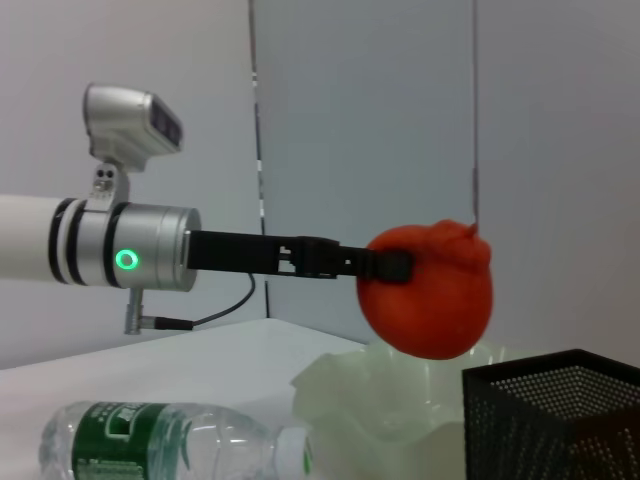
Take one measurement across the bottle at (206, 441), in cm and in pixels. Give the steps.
Actual size ~ 17.6 cm
Opposite edges: (42, 441), (305, 441)
Size in pixels = 305 - 42 = 263 px
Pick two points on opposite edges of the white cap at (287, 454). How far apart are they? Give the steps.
Actual size ~ 1.9 cm
Opposite edges: (275, 454), (304, 454)
Size in pixels = 304 - 275 = 29 px
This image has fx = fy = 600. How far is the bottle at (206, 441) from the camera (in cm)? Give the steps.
Distance = focal length * actual size / size in pixels = 600 * 17.6 / 263 = 40.2 cm
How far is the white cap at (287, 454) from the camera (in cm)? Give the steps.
Distance = focal length * actual size / size in pixels = 600 * 1.9 / 29 = 39.3 cm
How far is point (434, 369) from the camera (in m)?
0.528
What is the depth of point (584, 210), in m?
0.512
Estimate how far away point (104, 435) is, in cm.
38.9
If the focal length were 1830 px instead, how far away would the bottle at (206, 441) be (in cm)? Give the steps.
Distance = focal length * actual size / size in pixels = 1830 * 17.6 / 263 = 122.5 cm
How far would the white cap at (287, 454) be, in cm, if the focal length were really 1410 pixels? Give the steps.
Distance = focal length * actual size / size in pixels = 1410 * 1.9 / 29 = 92.4 cm
